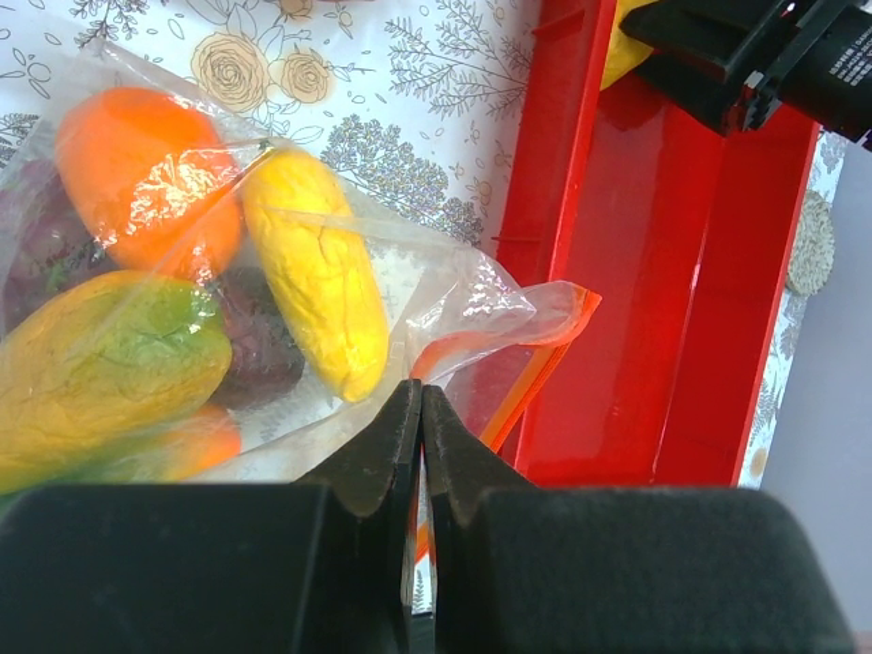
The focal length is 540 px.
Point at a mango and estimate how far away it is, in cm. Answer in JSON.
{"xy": [126, 353], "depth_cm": 19.3}
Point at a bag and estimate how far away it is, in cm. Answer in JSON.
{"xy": [220, 309], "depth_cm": 22.4}
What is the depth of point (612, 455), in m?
0.504
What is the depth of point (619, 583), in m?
0.029
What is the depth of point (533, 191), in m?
0.354
